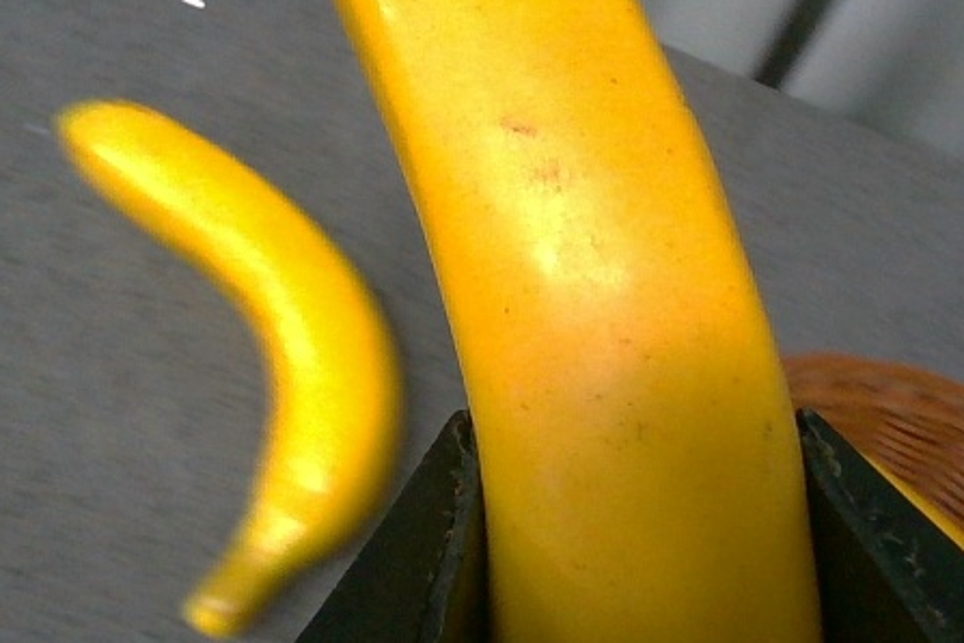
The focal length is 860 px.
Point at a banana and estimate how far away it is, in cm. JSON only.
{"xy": [652, 590], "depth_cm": 7.4}
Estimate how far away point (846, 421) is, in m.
0.269
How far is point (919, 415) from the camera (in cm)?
26.8
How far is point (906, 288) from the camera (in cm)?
38.3
